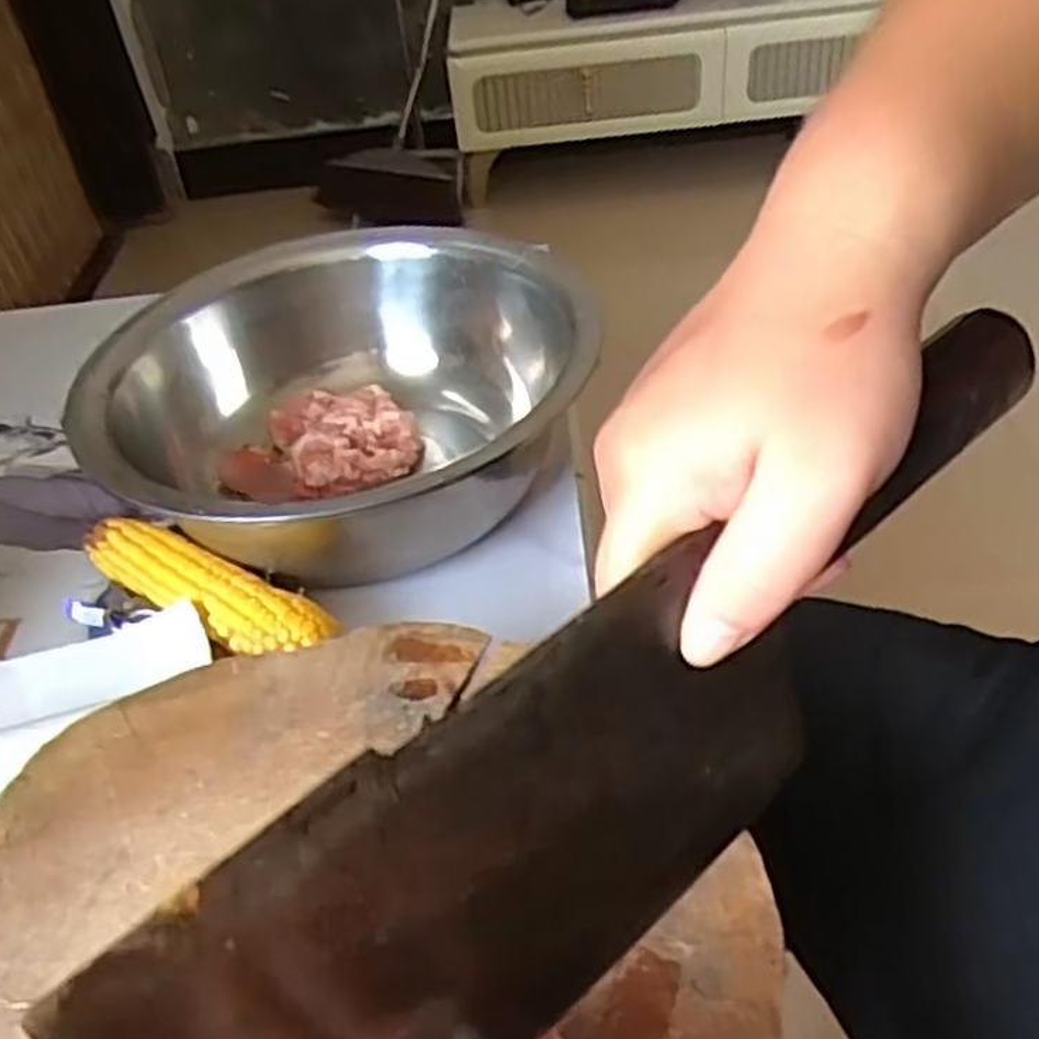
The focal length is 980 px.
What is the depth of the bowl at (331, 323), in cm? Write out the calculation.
Edges: (66, 394), (579, 394)
True span ≈ 31.2 cm
Apparent span = 579 − 66 = 513 px
Depth = focal length × true span ÷ apparent span = 980 × 31.2 ÷ 513 = 59.6 cm
